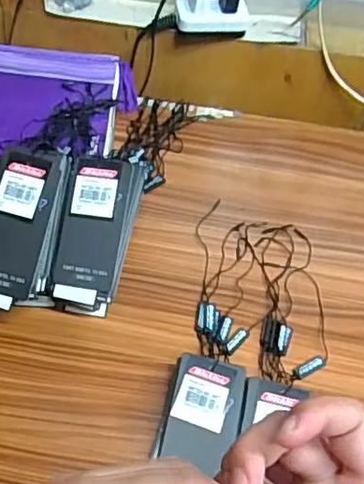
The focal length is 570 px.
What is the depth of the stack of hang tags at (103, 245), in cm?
47.7
